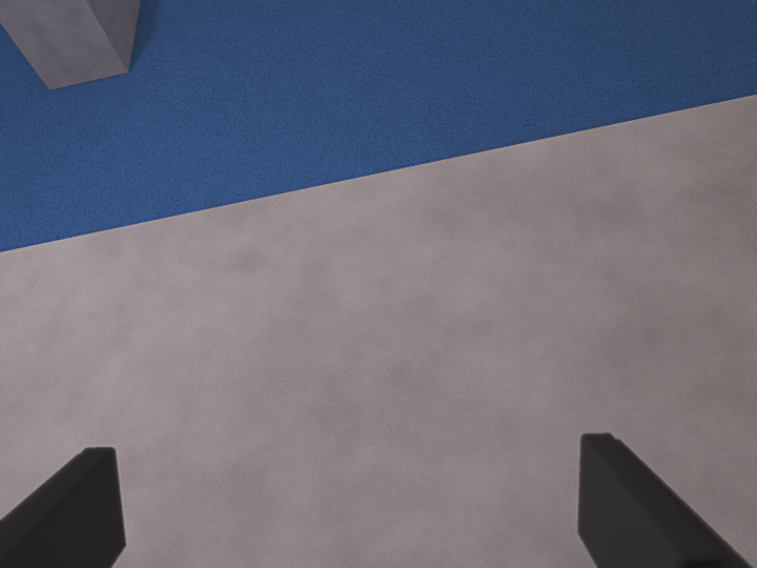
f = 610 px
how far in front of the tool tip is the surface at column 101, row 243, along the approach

19.5 centimetres

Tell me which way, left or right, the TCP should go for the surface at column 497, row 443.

Right

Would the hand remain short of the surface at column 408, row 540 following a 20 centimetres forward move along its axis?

No

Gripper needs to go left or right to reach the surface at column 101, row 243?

Left

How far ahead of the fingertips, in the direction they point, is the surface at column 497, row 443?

9.5 centimetres

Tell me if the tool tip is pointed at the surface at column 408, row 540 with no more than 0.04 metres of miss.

No

